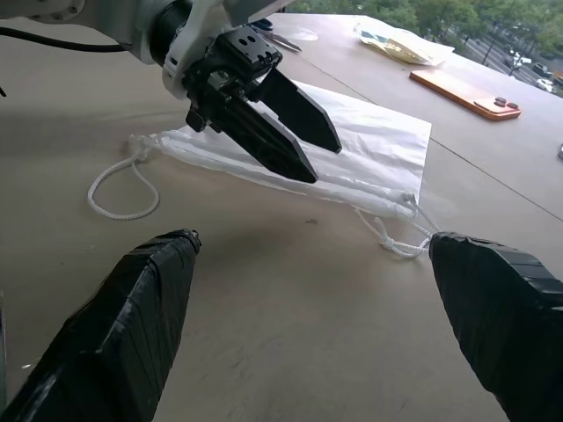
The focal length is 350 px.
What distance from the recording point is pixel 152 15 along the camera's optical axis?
0.700 ft

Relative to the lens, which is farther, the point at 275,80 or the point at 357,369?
the point at 275,80

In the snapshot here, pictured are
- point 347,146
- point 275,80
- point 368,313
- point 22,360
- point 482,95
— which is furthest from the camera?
point 482,95

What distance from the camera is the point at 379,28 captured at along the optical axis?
2.115ft

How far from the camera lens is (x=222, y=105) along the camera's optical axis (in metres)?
0.204

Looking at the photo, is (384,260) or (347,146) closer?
(384,260)

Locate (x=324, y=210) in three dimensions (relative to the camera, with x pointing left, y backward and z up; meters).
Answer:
(-0.032, -0.244, -0.001)

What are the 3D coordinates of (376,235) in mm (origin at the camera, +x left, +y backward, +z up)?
(-66, -234, -17)

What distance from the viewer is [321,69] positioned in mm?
477

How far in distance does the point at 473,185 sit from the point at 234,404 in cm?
26.8

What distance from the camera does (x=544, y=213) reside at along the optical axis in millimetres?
286

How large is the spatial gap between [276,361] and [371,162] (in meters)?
0.197

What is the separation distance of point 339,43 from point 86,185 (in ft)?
1.706

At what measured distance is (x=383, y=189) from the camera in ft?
0.798

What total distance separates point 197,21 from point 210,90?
0.037m

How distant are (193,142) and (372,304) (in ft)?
0.589

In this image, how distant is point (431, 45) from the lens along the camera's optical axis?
651mm

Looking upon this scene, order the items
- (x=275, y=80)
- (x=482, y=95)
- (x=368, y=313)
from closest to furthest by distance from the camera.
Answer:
(x=368, y=313) < (x=275, y=80) < (x=482, y=95)

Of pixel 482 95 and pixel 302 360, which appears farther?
pixel 482 95

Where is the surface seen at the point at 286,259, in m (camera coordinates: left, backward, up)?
(-0.004, -0.207, -0.030)

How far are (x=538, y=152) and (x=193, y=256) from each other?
1.389 ft

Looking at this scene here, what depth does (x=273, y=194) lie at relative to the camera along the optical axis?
249mm

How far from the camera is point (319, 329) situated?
0.573 feet
